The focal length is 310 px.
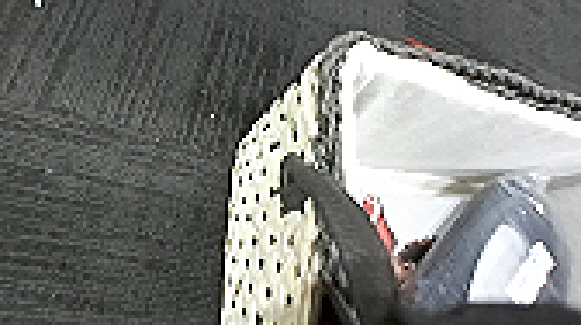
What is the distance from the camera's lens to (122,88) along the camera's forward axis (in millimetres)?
277

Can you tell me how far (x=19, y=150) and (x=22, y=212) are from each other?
0.158ft

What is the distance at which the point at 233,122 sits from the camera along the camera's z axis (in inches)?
12.23

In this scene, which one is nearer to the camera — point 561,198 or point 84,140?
point 84,140

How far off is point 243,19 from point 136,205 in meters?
0.228

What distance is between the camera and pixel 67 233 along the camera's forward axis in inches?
9.33

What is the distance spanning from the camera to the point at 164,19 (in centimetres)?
30.6

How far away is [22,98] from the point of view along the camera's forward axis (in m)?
0.244

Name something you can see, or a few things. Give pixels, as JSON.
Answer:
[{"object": "basket", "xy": [268, 216]}, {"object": "small dark loop handle", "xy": [288, 184]}]

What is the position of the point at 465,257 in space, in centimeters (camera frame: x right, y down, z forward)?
(15.3, 7.4, 26.4)

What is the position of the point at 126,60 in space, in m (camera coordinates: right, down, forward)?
(-0.147, -0.102, 0.283)

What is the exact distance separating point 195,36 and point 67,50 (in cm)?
11.3

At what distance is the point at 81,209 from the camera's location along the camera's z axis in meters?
0.244

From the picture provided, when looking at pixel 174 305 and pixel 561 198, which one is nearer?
pixel 174 305

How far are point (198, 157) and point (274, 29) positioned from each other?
0.178 metres

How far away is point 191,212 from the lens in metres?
0.277

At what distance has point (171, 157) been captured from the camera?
0.919 ft
